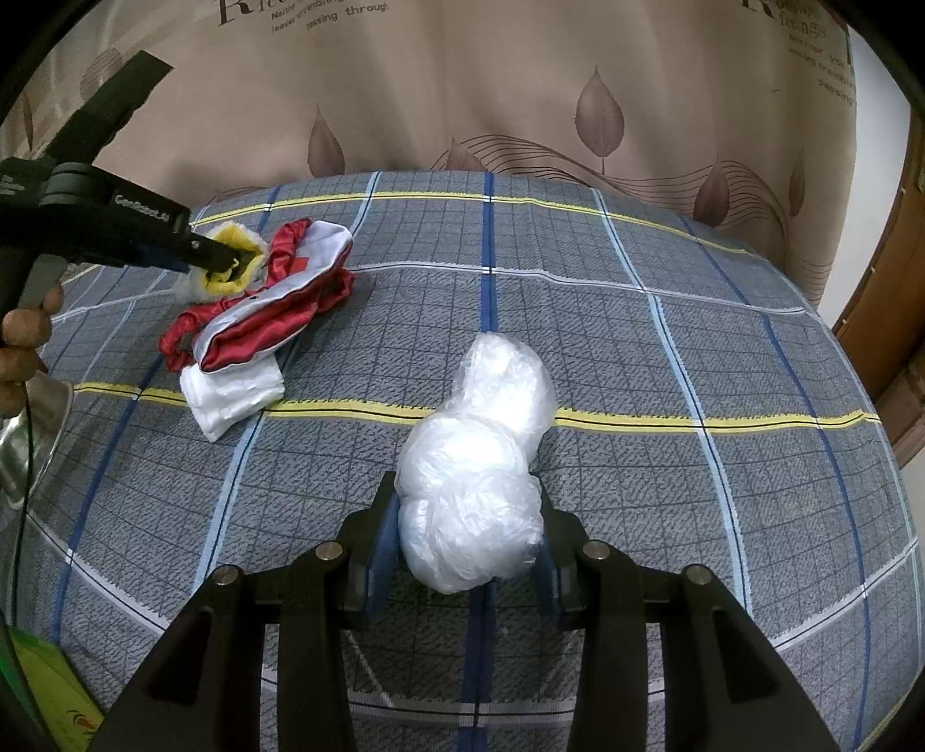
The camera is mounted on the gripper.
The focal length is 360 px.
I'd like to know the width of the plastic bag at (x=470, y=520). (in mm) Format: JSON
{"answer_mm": 37}
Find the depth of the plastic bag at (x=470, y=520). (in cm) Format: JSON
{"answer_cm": 8.4}
